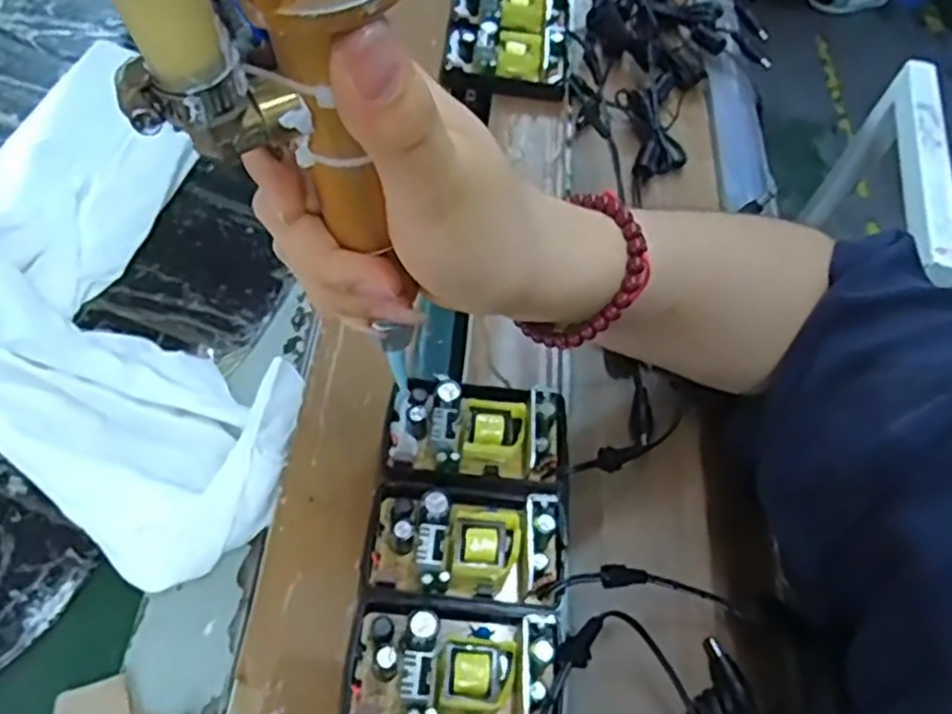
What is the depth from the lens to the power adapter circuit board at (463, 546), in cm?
29.7
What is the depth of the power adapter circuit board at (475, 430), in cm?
32.7
